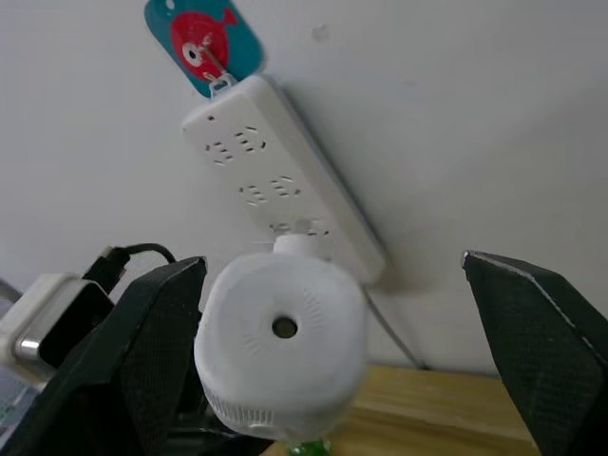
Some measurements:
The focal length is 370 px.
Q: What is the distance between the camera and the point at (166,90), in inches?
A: Approximately 11.3 in.
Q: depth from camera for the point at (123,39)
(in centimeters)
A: Approximately 26.9 cm.
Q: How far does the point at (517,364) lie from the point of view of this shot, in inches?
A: Approximately 3.1 in.
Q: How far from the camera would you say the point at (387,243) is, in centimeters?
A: Approximately 31.1 cm.
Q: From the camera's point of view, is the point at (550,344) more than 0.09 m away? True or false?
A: False.
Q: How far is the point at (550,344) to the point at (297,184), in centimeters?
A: Approximately 20.4 cm.
